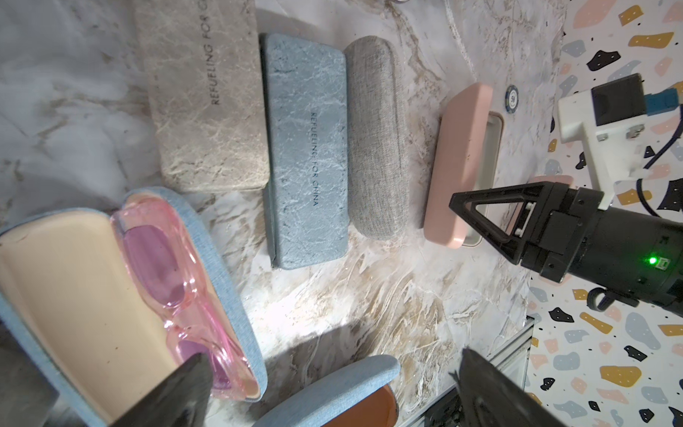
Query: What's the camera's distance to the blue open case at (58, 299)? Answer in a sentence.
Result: The blue open case at (58, 299) has a depth from the camera of 12.4 centimeters.
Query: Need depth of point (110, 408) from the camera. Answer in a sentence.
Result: Relative to the camera, point (110, 408) sits at a depth of 13.4 centimeters.
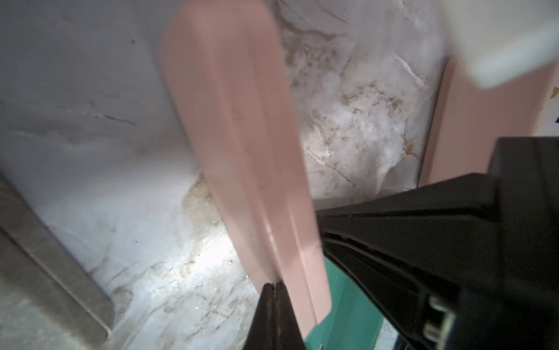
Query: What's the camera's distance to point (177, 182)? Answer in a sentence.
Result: Point (177, 182) has a depth from the camera of 11.9 centimeters.
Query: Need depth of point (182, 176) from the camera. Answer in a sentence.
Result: Relative to the camera, point (182, 176) sits at a depth of 12.0 centimeters.
